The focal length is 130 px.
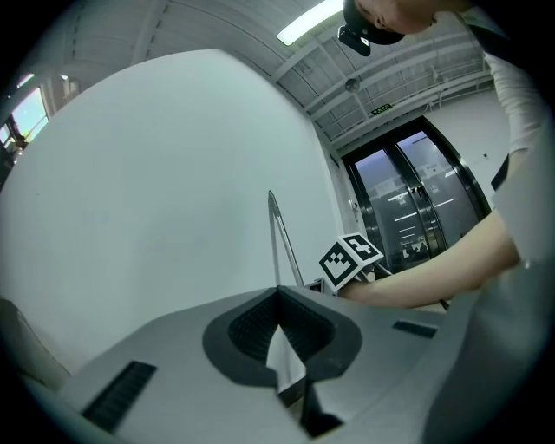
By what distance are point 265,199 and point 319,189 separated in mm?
523

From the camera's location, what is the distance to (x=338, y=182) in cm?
149.0

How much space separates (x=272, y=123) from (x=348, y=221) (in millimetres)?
1128

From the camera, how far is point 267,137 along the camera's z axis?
60.7cm

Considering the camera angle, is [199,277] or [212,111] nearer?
[199,277]

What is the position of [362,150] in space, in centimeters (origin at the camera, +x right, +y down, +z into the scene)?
(163.9, -136.2, 209.8)

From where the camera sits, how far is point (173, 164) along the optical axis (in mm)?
263

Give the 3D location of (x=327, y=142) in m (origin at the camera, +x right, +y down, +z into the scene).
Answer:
(0.844, -1.322, 1.944)

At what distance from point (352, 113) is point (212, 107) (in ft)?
7.80

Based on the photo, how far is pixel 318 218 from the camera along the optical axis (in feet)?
2.29

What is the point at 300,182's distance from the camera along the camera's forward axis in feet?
2.23

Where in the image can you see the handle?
[284, 232]

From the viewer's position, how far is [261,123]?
24.22 inches

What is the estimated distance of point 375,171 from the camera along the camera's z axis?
1.89 meters

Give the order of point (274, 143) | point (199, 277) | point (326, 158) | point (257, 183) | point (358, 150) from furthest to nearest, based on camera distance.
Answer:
point (358, 150) → point (326, 158) → point (274, 143) → point (257, 183) → point (199, 277)

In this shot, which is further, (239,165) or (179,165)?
(239,165)

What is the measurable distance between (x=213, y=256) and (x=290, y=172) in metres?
0.54

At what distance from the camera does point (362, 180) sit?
6.716ft
